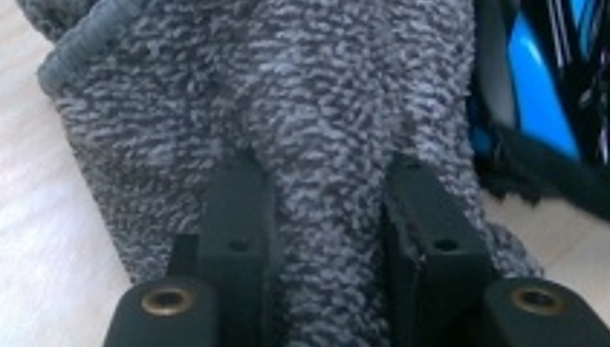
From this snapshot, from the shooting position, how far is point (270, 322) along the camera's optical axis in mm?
76

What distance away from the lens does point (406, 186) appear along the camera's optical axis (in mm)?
86

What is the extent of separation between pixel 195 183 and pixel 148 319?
0.105ft

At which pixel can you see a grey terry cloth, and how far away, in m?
(281, 62), 0.086 m

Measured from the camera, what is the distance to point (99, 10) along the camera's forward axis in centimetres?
8.7

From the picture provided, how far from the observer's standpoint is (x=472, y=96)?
4.73 inches

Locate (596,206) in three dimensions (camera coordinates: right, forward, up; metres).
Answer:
(0.052, 0.116, -0.006)

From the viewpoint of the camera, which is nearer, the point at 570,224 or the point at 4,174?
the point at 4,174

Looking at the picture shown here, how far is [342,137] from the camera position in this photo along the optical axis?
0.282 feet

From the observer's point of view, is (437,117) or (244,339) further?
(437,117)

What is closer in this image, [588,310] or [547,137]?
[588,310]

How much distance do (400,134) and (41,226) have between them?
0.077 meters

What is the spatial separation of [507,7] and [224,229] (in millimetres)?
83

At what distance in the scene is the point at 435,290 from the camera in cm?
7.3

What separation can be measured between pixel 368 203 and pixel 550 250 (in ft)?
0.260

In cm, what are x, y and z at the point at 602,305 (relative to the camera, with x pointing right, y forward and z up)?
(6.7, 14.8, -3.0)

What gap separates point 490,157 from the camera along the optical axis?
0.391ft

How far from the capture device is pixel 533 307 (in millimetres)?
69
